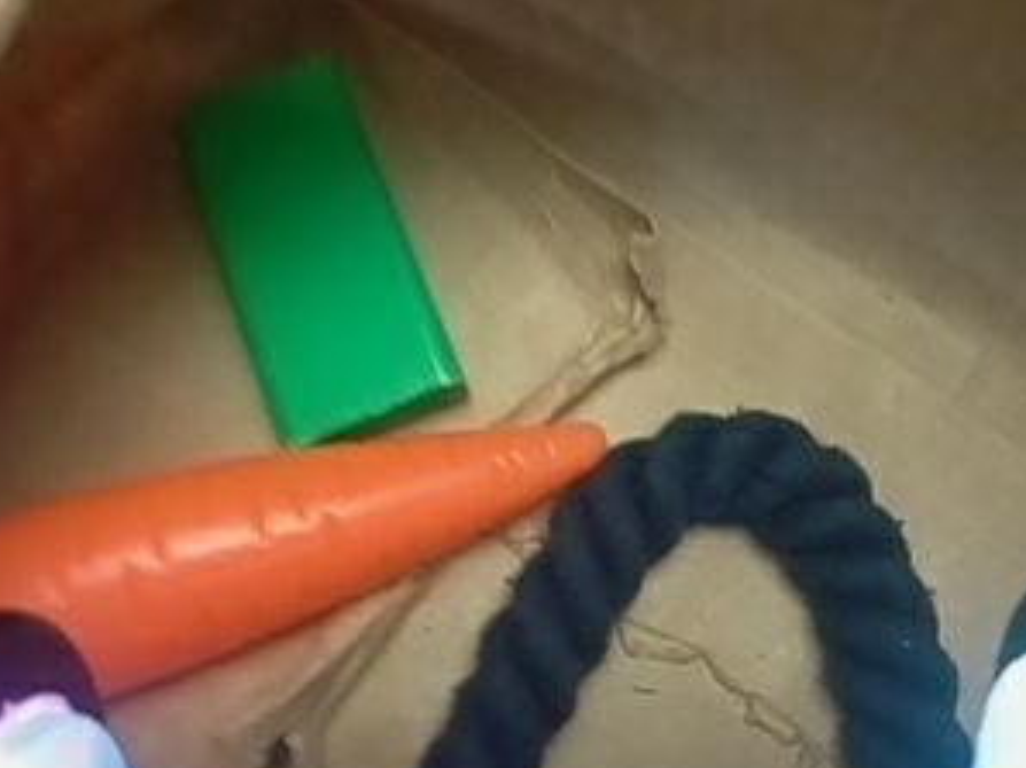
**With y pointing up, when moving the mouse from the orange carrot to the green block at (332, 301), is the vertical offset negative or positive?**
positive

**After rotating the image a quarter turn to the right, would the green block at (332, 301) sit above or below the orange carrot?**
below

**Suppose a bug flipped the camera feed horizontally. Would the green block at (332, 301) then show up to the right or left of the orange carrot?**
left

**Scanning this photo from top to bottom, which do you reach first, the green block at (332, 301) or the orange carrot?**
the green block

